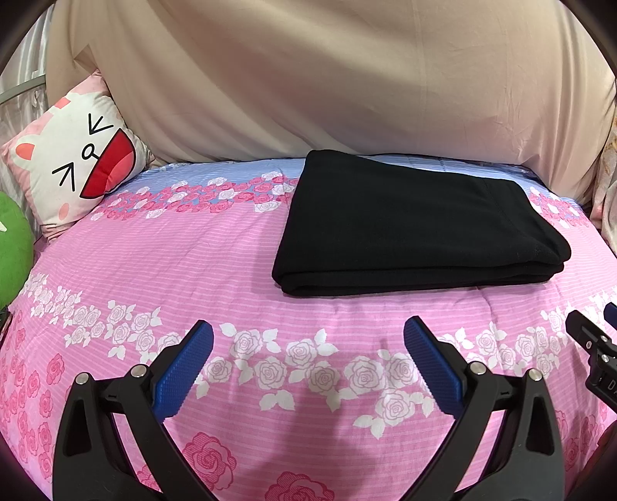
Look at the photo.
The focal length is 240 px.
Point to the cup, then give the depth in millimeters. not in the image
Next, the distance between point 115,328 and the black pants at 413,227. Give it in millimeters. 297 millimeters
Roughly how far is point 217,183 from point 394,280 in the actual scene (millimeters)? 366 millimeters
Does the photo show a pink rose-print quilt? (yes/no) yes
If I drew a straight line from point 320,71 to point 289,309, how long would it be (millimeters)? 344 millimeters
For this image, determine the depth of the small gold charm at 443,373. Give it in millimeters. small gold charm not found
